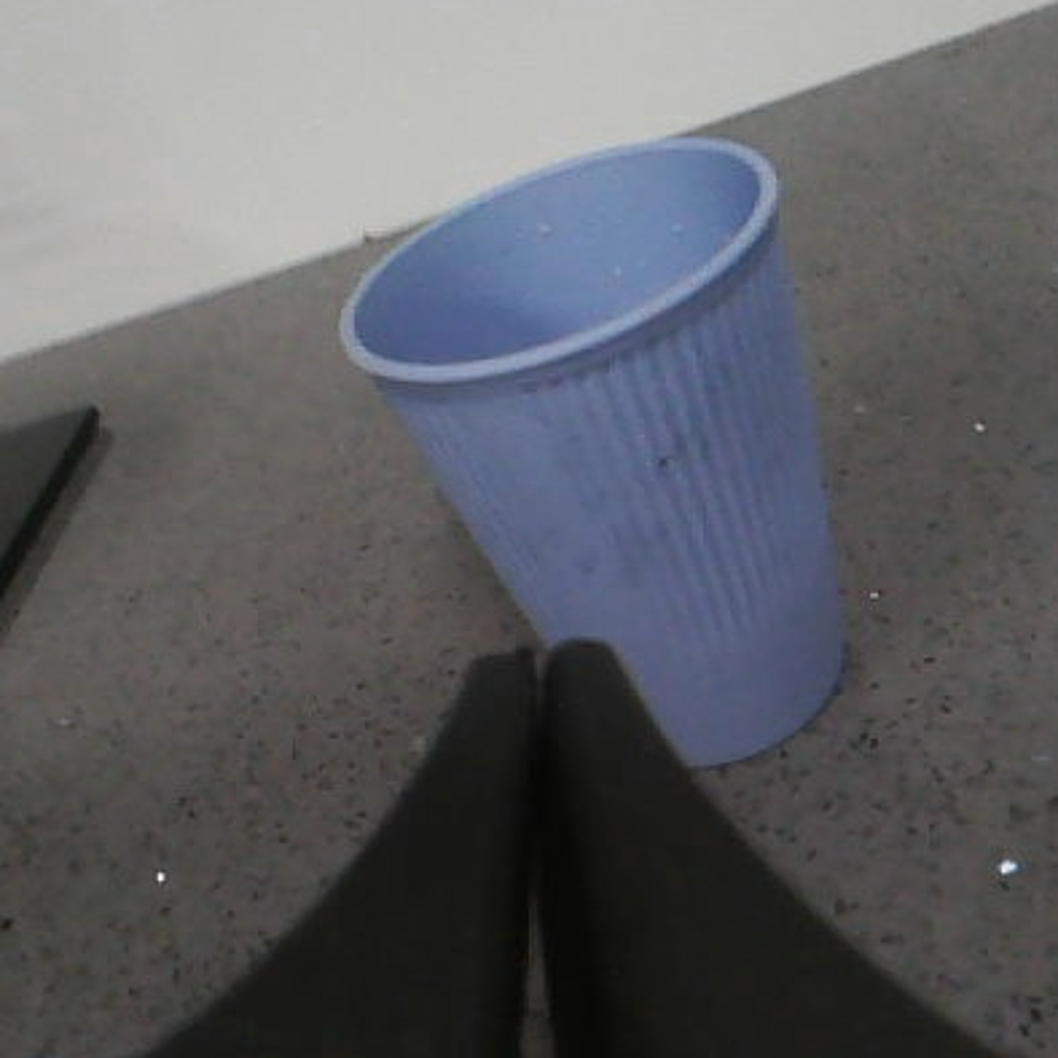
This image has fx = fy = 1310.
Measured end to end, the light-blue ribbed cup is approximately 11.9 centimetres.
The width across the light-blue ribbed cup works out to 6.7 centimetres.
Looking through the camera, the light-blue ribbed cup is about 19.9 centimetres away.
